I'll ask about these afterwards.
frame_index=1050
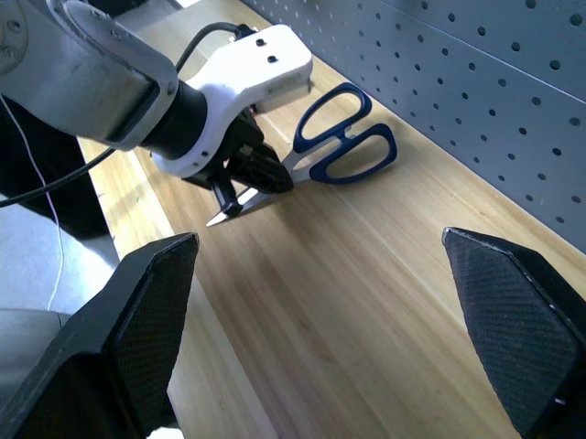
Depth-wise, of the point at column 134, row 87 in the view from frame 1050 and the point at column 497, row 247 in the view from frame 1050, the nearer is the point at column 497, row 247 in the view from frame 1050.
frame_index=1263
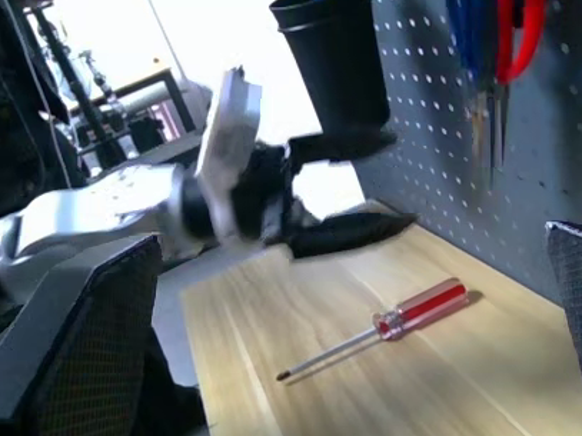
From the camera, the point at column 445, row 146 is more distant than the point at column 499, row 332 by 0.07 meters.
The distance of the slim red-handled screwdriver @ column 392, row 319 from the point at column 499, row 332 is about 0.09 meters.
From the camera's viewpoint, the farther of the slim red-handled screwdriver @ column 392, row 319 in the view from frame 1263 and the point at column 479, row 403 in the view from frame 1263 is the slim red-handled screwdriver @ column 392, row 319 in the view from frame 1263.
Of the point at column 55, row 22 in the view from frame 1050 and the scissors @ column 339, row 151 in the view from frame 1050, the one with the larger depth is the scissors @ column 339, row 151 in the view from frame 1050.
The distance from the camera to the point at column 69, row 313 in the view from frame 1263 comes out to 0.07 meters.
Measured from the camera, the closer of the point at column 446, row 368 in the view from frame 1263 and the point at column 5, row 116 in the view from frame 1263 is the point at column 446, row 368 in the view from frame 1263.
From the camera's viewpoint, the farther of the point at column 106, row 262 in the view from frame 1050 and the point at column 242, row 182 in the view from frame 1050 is the point at column 106, row 262 in the view from frame 1050.
